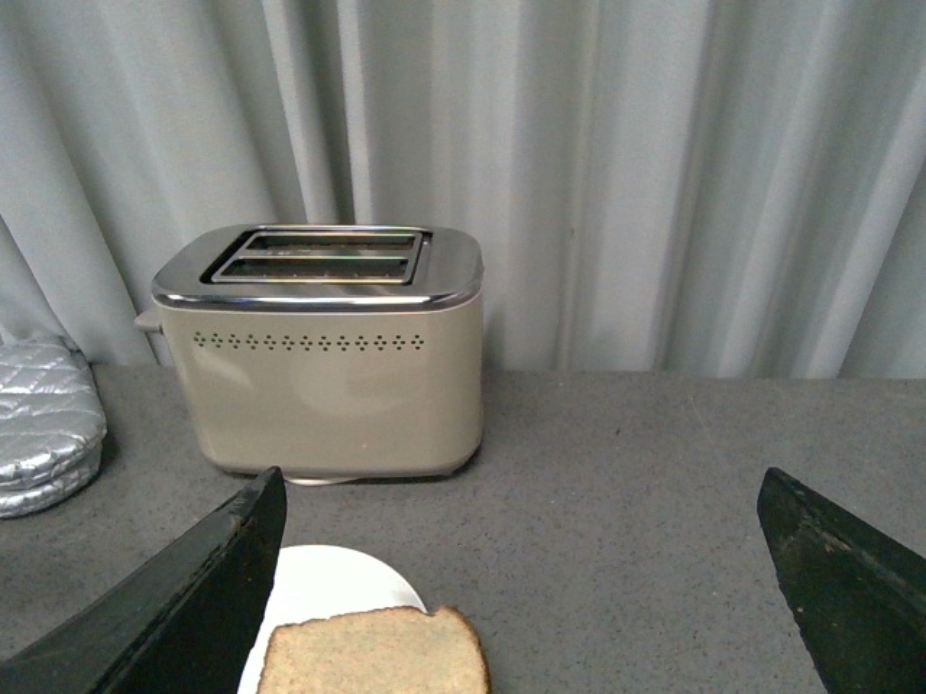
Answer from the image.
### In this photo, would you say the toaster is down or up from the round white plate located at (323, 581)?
Up

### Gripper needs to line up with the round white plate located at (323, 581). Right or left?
Left

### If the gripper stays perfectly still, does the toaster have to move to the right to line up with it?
Yes

